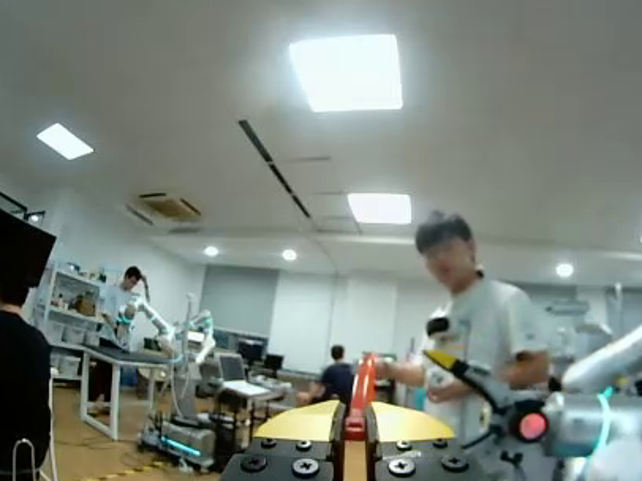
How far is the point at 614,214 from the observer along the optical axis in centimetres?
261.1

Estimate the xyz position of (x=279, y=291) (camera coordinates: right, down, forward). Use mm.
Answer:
(-695, 836, 5439)

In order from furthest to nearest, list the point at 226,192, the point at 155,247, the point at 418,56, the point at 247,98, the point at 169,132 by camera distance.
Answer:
the point at 155,247 → the point at 226,192 → the point at 169,132 → the point at 247,98 → the point at 418,56

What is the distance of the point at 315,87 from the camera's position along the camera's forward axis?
6.300ft

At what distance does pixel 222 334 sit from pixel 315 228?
2706 millimetres

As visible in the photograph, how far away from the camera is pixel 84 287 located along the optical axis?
3877 millimetres

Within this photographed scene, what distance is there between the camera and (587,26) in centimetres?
103.0

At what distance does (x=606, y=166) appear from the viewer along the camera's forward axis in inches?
78.79

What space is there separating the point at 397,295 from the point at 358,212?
76.74 inches

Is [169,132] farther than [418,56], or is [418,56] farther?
[169,132]

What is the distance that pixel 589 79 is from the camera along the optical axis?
1345 mm

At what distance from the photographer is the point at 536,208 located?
2.891 m

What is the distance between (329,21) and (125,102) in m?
1.716

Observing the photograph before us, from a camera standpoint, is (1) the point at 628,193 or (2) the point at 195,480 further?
(1) the point at 628,193

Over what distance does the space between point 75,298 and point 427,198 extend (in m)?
4.668

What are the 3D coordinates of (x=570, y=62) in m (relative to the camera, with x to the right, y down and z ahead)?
(1.355, -1.050, 1.302)

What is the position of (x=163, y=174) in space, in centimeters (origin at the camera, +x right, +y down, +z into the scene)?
(-169.8, -71.3, 327.9)

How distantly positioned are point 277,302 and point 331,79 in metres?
4.121

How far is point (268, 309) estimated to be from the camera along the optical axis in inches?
212.93

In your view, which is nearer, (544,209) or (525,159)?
(525,159)

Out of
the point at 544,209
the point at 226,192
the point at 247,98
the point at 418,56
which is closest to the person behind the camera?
the point at 418,56

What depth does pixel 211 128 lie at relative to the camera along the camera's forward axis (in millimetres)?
2490

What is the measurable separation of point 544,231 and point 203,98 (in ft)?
12.352
